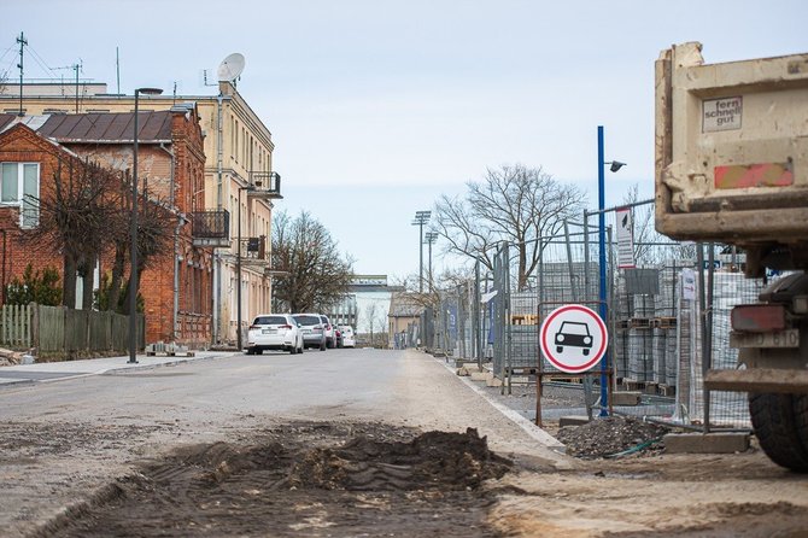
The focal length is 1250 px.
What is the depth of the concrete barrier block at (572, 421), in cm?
1371.1
